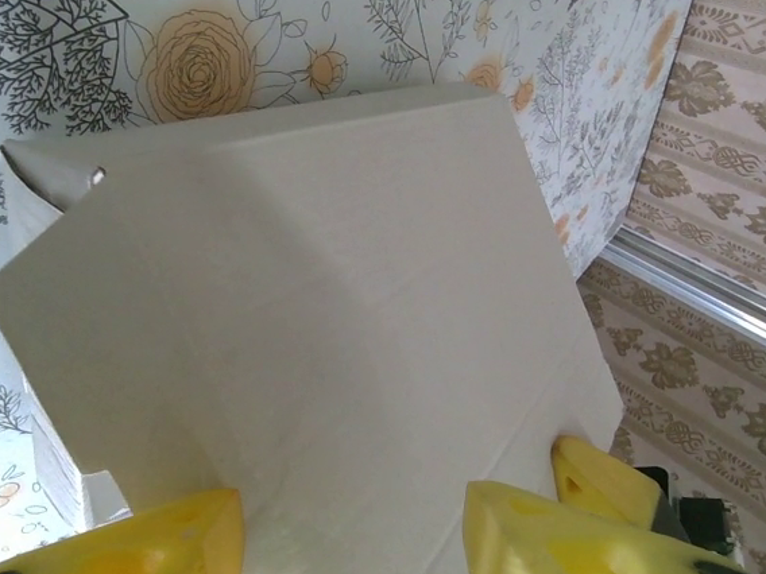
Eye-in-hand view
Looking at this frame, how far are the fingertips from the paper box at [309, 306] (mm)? About 43mm.
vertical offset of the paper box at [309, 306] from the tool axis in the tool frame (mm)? Up 24mm.
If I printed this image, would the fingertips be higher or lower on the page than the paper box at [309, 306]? Lower.
